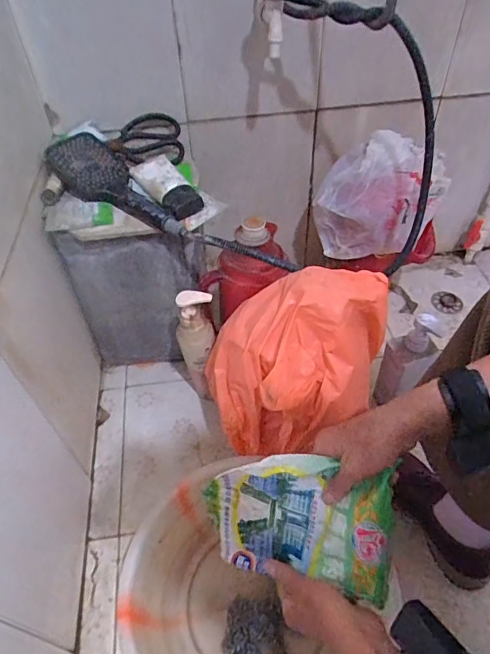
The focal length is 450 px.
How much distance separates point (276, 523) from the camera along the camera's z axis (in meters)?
0.480

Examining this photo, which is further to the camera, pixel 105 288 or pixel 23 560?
pixel 105 288

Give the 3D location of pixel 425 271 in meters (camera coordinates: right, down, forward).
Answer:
(0.426, -0.131, 1.074)

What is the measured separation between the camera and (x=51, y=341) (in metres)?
0.685

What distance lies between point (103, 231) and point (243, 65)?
0.391 m

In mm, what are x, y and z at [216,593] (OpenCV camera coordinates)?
(-42, 394, 671)

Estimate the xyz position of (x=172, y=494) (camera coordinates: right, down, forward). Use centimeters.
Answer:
(-10.7, 24.9, 67.7)

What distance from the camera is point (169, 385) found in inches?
35.84

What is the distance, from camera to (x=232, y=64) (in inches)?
31.11

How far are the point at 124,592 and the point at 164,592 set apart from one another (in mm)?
77

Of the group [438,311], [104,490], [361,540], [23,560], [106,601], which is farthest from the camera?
[438,311]

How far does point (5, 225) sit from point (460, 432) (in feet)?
1.888

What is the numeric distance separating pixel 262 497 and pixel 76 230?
471 mm

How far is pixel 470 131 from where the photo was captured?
3.114 feet

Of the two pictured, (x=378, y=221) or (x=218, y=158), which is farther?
(x=218, y=158)

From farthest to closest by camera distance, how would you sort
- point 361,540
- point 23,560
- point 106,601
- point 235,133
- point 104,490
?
point 235,133
point 104,490
point 106,601
point 23,560
point 361,540

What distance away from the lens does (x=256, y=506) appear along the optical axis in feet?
1.587

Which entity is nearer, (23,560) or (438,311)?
(23,560)

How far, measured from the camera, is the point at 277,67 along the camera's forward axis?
0.767m

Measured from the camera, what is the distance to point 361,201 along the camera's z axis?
0.803 m

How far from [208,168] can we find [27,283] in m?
0.455

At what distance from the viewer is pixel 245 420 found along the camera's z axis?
69.2 centimetres

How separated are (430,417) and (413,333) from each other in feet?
1.169
